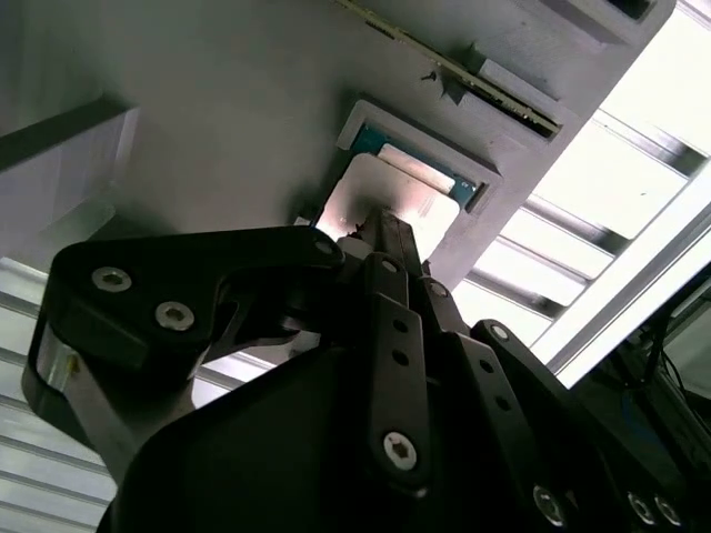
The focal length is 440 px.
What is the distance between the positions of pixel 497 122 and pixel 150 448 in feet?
0.401

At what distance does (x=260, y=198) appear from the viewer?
17.3 cm

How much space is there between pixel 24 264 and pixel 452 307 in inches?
7.45

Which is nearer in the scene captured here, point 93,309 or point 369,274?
point 93,309

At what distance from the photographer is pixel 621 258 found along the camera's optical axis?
18.9cm

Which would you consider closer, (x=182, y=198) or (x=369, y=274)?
(x=369, y=274)

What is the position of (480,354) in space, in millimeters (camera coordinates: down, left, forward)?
(21, -29, 100)

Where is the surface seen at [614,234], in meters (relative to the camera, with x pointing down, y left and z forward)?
(-0.012, -0.110, 0.184)

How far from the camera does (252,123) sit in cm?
15.7

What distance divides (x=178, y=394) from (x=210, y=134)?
0.112 metres

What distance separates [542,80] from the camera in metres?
0.145

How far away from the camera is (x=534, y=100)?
0.127m

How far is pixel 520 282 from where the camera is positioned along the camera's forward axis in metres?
0.198

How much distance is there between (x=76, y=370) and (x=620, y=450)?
4.19 inches

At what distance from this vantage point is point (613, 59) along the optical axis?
0.464 ft

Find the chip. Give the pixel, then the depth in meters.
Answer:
(421, 204), 0.155 meters

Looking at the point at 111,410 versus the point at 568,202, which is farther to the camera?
the point at 568,202

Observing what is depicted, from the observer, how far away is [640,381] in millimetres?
907
